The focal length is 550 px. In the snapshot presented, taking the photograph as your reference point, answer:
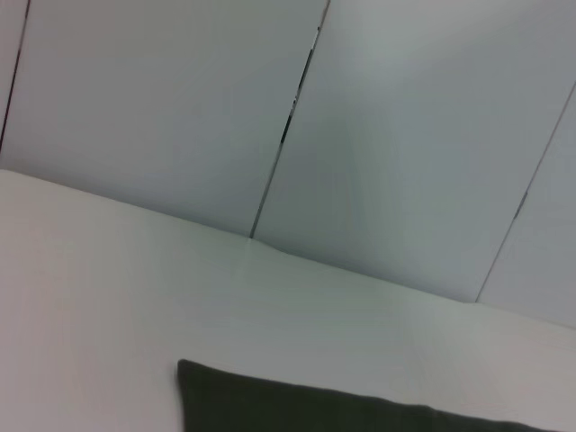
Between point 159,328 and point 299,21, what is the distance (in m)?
0.477

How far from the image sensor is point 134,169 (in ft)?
2.624

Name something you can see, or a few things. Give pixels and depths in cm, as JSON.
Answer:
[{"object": "shirt", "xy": [360, 410], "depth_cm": 47.2}]

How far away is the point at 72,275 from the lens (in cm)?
53.9

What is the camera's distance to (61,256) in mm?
570

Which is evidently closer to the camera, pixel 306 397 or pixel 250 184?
pixel 306 397

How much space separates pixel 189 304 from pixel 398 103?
1.445 ft

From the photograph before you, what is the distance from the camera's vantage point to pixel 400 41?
78.0cm

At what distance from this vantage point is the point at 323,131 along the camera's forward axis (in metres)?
0.806

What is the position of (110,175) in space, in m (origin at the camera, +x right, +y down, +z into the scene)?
(-0.249, -0.064, 0.799)

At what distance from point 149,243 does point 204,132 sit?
0.199m

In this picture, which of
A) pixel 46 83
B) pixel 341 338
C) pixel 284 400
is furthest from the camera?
pixel 46 83

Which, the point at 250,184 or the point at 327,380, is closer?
the point at 327,380

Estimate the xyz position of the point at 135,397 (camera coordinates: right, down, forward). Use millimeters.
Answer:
(-106, 129, 398)

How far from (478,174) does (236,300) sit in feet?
1.474

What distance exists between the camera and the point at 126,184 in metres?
0.804

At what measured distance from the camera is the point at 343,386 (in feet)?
1.652

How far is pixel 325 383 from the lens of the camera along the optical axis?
0.499m
